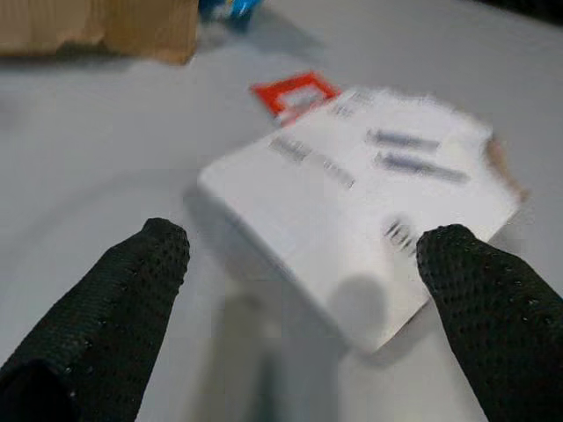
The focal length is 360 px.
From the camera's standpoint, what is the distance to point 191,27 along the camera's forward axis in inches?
9.15

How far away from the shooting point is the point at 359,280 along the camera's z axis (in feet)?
0.408

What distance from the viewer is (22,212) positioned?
14.0 cm

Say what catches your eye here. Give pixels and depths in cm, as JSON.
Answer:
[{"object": "leaflet", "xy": [370, 193], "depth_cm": 14.5}]

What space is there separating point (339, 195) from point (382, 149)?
0.115ft

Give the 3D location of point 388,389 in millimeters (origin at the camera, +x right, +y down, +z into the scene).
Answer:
(36, 60, 116)

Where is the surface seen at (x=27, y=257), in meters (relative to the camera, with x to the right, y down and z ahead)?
(-0.091, 0.018, 0.127)

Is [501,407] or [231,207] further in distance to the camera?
[231,207]

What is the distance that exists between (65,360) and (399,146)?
148 mm

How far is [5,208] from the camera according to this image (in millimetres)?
140

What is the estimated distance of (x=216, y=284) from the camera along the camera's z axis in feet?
0.436

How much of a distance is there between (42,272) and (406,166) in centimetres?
14.8

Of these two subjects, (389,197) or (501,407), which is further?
(389,197)

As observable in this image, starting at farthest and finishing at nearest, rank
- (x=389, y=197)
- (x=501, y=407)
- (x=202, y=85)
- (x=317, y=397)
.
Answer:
(x=202, y=85)
(x=389, y=197)
(x=317, y=397)
(x=501, y=407)

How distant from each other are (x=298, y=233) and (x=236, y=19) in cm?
25.9

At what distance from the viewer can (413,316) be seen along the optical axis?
4.88 inches

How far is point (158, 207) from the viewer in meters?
0.153

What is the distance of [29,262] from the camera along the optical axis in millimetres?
126
